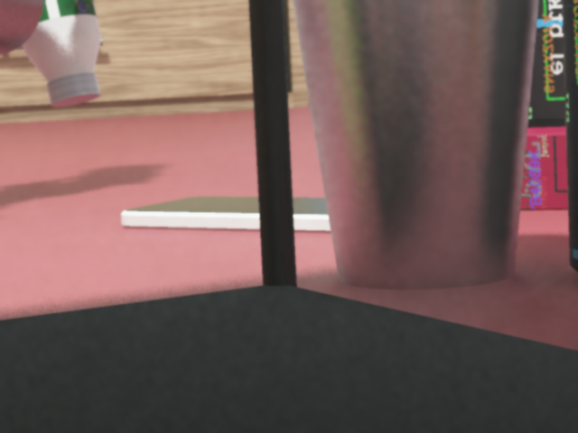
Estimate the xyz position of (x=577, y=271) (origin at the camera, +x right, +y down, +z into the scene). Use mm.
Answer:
(99, 19, 563)

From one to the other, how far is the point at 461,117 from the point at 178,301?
0.115 metres

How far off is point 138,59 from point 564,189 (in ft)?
3.908

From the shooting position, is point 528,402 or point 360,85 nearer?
point 528,402

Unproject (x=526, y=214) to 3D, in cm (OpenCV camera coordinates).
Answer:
(11.0, -0.1, 75.9)

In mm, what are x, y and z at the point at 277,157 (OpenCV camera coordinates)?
(-4, -19, 524)

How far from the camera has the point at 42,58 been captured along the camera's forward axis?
3.168 feet

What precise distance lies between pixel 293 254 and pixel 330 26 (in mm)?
79

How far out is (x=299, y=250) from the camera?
671 millimetres

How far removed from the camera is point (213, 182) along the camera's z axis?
1.000 metres

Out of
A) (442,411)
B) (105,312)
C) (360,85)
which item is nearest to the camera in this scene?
(442,411)

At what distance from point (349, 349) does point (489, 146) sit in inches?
6.07

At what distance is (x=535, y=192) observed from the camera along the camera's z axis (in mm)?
770

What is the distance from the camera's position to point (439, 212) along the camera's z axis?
55.0 centimetres

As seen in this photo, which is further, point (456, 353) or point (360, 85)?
point (360, 85)

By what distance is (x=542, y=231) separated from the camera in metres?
0.695

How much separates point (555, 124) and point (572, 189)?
0.859ft

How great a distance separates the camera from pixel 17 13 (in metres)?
0.890

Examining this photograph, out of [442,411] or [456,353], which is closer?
[442,411]

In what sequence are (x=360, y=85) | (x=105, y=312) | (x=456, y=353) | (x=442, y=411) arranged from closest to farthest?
(x=442, y=411), (x=456, y=353), (x=105, y=312), (x=360, y=85)

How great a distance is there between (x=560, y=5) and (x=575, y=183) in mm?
271

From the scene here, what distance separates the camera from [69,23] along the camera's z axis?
96.0cm

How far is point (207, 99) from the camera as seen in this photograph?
1.931 meters
